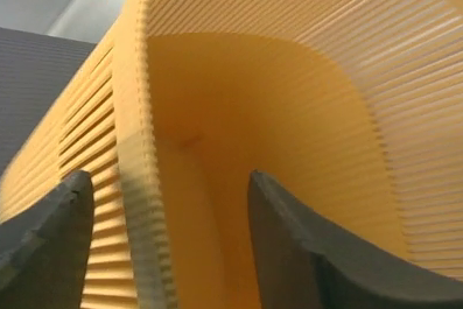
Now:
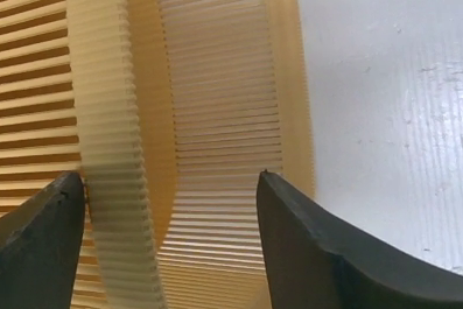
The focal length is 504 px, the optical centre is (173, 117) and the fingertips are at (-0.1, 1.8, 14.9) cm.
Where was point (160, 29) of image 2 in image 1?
[373, 136]
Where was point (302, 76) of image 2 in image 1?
out of view
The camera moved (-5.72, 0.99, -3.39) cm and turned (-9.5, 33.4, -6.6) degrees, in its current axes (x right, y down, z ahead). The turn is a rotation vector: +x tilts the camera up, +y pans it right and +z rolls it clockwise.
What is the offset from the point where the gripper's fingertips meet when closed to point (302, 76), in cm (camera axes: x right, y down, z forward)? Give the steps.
In image 1: out of view, so can't triangulate
Depth ≈ 34.5 cm
Right of the camera = (x − centre x) × depth / focal length = (302 − 173) × 34.5 / 504 = 8.8 cm
Down from the camera = (y − centre y) × depth / focal length = (76 − 117) × 34.5 / 504 = -2.8 cm
From the fingertips = (right, down, depth) − fingertips = (8.8, -2.8, 34.5) − (-0.1, 1.8, 14.9) = (8.9, -4.6, 19.6) cm
Between the fingers? no
